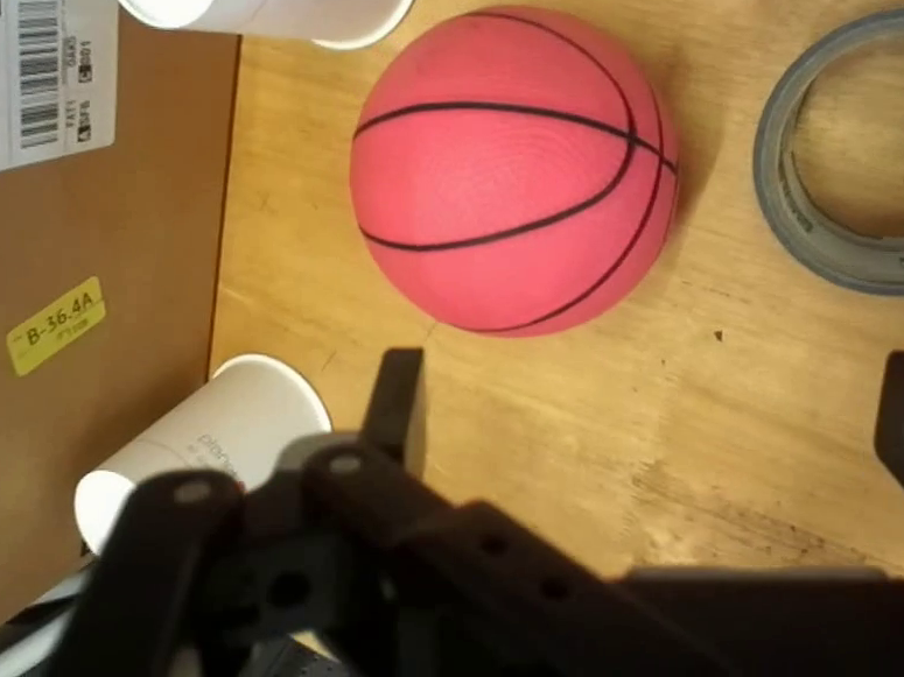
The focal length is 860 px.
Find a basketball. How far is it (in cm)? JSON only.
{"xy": [514, 145], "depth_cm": 25.3}
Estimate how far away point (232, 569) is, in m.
0.106
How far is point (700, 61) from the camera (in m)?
0.332
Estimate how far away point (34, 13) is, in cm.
30.6
